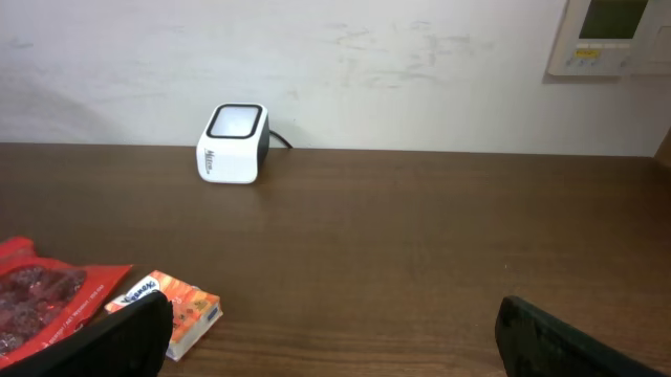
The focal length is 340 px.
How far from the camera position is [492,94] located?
576 mm

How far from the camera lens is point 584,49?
1.729 ft

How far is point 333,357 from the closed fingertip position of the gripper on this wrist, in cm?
19.5

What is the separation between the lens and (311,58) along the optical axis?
21.95 inches

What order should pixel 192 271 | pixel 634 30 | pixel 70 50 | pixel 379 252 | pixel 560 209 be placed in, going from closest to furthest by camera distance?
pixel 192 271 → pixel 379 252 → pixel 560 209 → pixel 634 30 → pixel 70 50

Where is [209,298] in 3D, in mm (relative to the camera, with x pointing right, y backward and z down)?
(-102, -281, 93)

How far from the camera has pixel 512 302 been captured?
0.088 meters

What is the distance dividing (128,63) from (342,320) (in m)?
0.558

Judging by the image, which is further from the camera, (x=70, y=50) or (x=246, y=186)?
(x=70, y=50)

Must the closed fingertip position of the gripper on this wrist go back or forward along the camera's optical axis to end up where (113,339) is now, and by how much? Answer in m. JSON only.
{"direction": "back", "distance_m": 0.024}

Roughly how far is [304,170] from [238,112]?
0.139 metres

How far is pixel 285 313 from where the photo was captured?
0.300 meters

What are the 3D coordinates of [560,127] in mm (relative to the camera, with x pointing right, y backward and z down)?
(405, -600, -107)

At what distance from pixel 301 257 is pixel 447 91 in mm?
391

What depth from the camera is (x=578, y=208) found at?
0.457m

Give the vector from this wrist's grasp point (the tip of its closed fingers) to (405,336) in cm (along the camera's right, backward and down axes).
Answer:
(6.0, -18.5, 8.9)

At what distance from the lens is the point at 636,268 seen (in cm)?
35.6

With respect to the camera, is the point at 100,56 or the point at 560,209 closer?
the point at 560,209

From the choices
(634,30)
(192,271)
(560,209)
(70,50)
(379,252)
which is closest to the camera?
(192,271)

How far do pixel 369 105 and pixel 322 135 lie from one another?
10.1cm

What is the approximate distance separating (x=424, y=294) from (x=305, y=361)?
0.128m

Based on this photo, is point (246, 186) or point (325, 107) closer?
point (246, 186)

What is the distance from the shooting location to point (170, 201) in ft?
1.525

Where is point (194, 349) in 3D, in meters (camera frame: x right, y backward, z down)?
(-0.109, -0.268, 0.129)

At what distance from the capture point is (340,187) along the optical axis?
0.502 m

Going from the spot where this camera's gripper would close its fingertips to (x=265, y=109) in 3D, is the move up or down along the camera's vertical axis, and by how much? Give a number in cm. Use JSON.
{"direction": "up", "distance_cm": 16.0}

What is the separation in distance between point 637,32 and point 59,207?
0.869 meters
